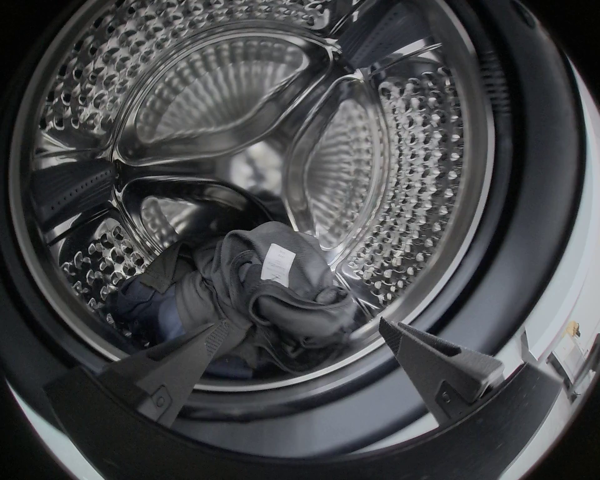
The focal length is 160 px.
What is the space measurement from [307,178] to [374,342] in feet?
0.779

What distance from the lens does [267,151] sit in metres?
0.210

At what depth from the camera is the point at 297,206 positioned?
10.50 inches

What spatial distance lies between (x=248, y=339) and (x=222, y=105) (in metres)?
0.284

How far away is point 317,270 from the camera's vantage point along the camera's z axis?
14.7 cm

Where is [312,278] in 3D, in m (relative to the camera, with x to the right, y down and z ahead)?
(0.012, 0.034, 0.138)

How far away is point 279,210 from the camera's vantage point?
10.16 inches

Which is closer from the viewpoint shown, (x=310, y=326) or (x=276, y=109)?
(x=310, y=326)

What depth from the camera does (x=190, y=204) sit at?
0.227 m

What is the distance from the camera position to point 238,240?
0.143 meters

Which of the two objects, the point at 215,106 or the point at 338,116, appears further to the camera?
the point at 338,116

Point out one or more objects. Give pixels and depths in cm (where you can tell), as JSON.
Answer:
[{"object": "white tag", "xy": [278, 265], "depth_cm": 12.3}, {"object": "steel drum", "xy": [407, 156]}]

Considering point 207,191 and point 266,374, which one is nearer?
point 266,374

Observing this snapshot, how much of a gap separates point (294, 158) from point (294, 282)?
18.4cm

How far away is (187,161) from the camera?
7.55 inches

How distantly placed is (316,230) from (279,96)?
234 mm

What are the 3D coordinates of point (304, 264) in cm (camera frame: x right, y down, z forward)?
(0.5, 2.2, 13.8)

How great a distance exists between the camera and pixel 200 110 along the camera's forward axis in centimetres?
16.8
